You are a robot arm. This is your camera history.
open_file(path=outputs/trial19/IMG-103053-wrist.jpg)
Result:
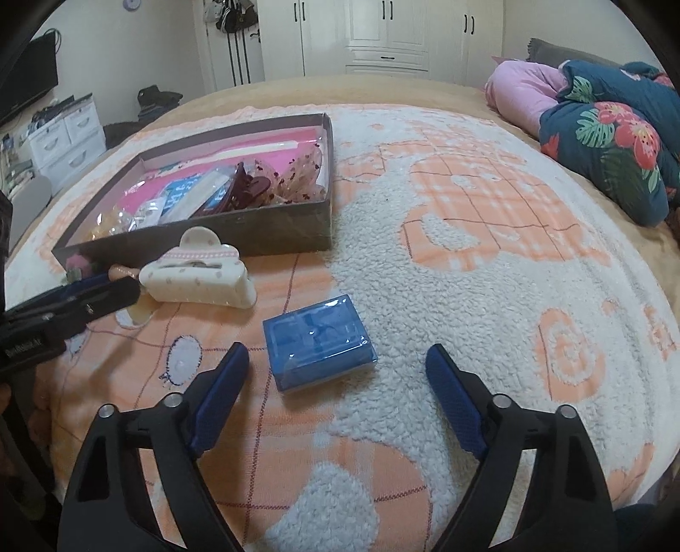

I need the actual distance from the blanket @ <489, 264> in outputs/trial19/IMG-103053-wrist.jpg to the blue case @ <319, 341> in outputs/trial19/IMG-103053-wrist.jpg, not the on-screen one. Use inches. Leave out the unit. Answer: 5.0
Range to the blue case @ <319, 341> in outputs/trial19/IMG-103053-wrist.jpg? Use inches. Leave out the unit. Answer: 4.0
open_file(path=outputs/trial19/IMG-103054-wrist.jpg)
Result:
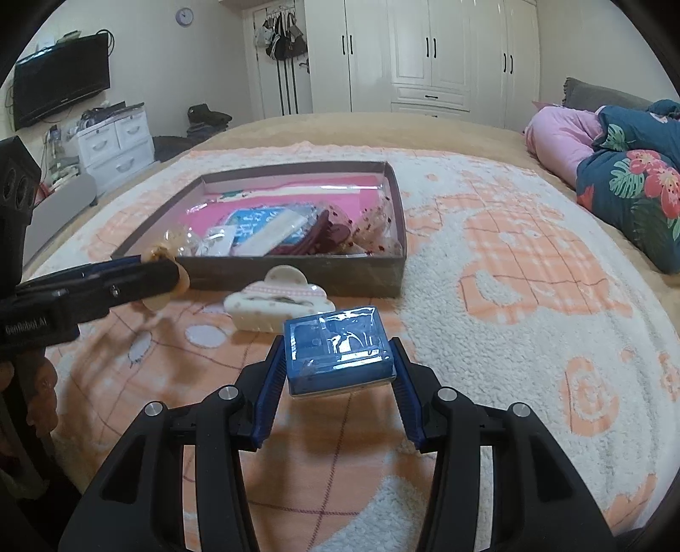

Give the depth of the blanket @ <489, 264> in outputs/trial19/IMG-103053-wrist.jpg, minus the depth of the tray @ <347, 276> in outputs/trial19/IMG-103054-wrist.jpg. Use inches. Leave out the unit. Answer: -1.3
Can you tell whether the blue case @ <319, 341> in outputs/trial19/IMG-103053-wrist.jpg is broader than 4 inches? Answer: nope
